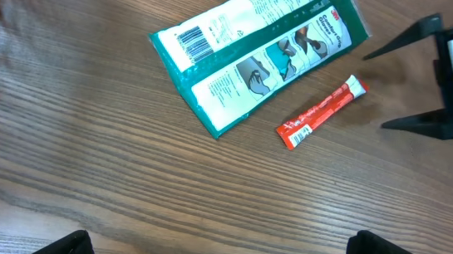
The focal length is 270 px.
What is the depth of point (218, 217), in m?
0.326
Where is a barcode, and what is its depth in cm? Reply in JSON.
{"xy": [196, 48], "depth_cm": 31.2}
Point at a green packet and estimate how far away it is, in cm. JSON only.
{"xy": [244, 48], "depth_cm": 32.8}
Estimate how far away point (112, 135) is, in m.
0.298
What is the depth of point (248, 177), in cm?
33.9
